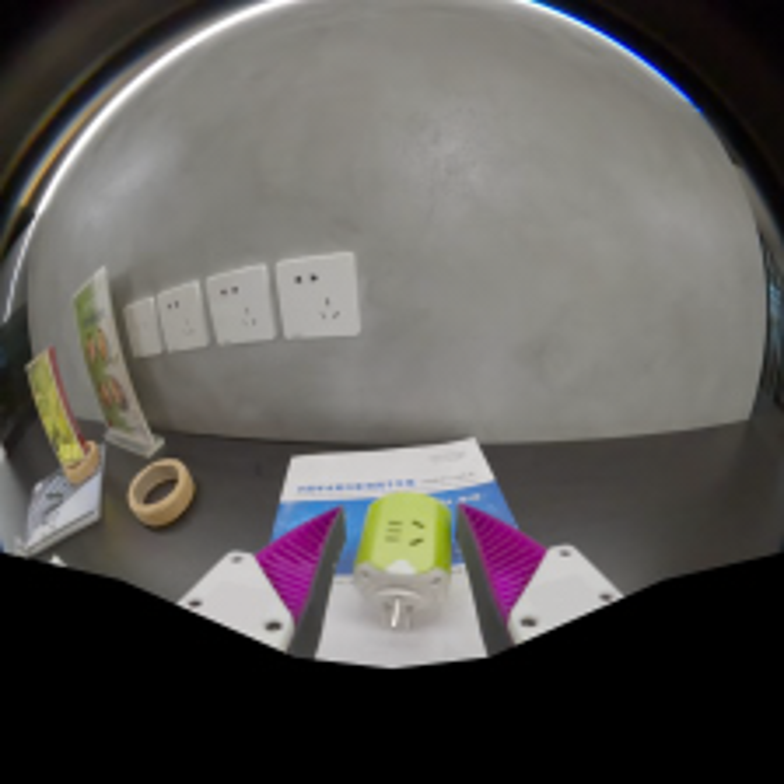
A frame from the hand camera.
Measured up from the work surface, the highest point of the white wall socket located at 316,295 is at 22.4 centimeters.
